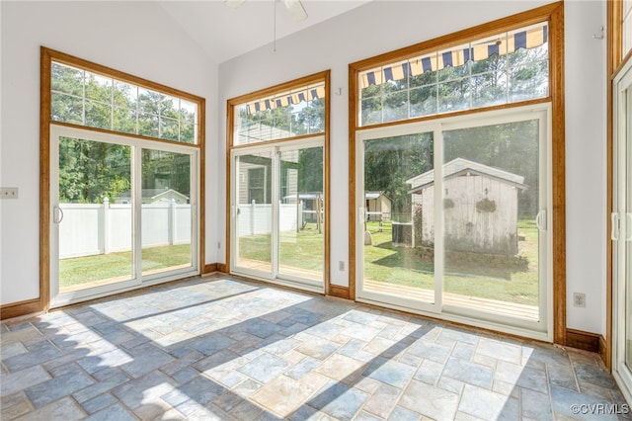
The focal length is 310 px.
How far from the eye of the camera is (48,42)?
327 cm

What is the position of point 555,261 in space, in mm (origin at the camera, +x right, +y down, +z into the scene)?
(1984, 421, 2580)

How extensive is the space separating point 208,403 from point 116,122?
11.8 ft

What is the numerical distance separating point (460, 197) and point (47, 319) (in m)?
4.28

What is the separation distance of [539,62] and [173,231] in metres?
4.76

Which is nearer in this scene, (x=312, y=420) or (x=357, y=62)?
(x=312, y=420)

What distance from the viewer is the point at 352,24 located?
367cm

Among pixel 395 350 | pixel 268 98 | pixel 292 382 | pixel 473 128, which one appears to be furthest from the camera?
pixel 268 98

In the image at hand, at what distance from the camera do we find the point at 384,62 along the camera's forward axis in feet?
11.4

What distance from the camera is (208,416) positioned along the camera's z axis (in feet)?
5.62

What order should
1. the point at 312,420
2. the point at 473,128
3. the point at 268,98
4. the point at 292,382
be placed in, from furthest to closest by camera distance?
the point at 268,98, the point at 473,128, the point at 292,382, the point at 312,420

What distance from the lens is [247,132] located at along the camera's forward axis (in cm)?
488

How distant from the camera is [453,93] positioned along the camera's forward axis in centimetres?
311

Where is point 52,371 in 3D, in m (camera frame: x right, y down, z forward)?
(-1.83, 1.12, 2.17)

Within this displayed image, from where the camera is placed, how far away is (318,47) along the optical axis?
3.94m

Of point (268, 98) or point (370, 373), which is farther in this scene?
point (268, 98)

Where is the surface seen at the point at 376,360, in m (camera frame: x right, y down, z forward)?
(0.46, 1.12, 2.34)

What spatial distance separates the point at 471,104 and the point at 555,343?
7.27ft

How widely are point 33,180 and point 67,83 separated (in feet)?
3.80

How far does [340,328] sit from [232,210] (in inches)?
111

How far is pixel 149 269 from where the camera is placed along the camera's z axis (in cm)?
433

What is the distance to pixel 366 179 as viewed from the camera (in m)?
3.66
